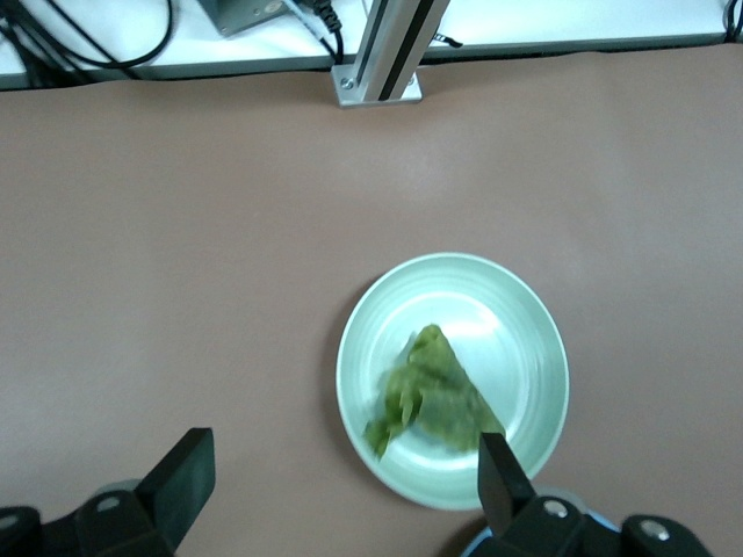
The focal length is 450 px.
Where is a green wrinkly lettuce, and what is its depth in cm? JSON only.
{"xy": [430, 393], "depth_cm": 34.0}
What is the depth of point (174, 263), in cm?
34.6
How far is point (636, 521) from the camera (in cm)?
9.8
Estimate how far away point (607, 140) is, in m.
0.476
